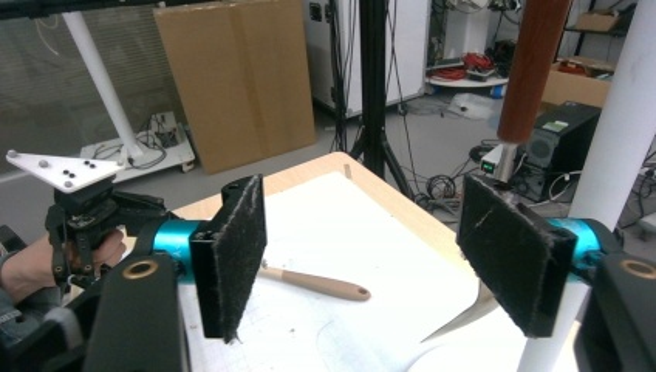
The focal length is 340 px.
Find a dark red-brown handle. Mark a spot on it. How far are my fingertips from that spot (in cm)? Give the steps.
Where the fingertips would meet: at (355, 210), depth ~ 11.2 cm
Dark red-brown handle: at (533, 62), depth ~ 15.7 cm
Forward = object depth - fingertip depth = 15.7 - 11.2 = 4.5 cm
Right of the fingertips ~ 8.7 cm
Down from the fingertips ~ -6.6 cm
Straight-line distance = sqrt(forward**2 + right**2 + down**2) = sqrt(4.5**2 + 8.7**2 + (-6.6)**2) = 11.8 cm
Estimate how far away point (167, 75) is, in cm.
238.0
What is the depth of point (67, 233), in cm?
33.4
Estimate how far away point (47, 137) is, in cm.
222.5
